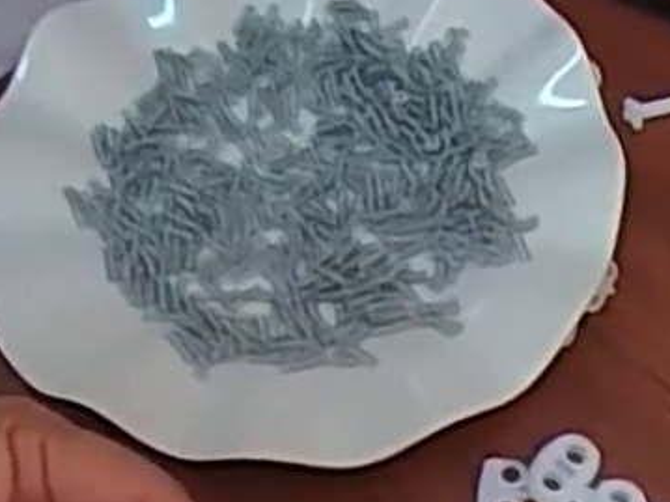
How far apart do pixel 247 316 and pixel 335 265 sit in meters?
0.029

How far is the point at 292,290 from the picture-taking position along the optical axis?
39.7cm

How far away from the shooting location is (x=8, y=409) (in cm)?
30.0

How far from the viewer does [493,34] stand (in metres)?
0.430

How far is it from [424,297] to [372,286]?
15 millimetres

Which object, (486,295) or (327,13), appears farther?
(327,13)

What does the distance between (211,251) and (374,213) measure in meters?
0.050

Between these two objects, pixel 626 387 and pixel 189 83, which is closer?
pixel 626 387

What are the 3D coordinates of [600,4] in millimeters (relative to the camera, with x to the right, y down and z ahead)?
(87, -81, 443)

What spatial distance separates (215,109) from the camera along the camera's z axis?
43.3cm

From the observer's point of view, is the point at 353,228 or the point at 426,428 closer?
the point at 426,428

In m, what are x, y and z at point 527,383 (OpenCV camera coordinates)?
(0.051, 0.035, 0.360)

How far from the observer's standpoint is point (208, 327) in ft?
1.281

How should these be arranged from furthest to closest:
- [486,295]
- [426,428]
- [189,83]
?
1. [189,83]
2. [486,295]
3. [426,428]

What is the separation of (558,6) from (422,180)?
0.258ft

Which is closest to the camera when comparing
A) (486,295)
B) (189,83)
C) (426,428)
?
(426,428)

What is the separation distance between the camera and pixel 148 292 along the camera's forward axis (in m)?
0.397

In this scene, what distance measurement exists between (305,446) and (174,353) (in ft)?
0.173

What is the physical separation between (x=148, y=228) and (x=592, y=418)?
14.1 cm

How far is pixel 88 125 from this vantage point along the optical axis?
42.5cm

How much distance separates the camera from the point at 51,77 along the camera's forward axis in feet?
1.402

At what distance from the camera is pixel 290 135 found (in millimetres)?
428

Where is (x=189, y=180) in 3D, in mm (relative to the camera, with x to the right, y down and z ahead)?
(-45, -22, 419)
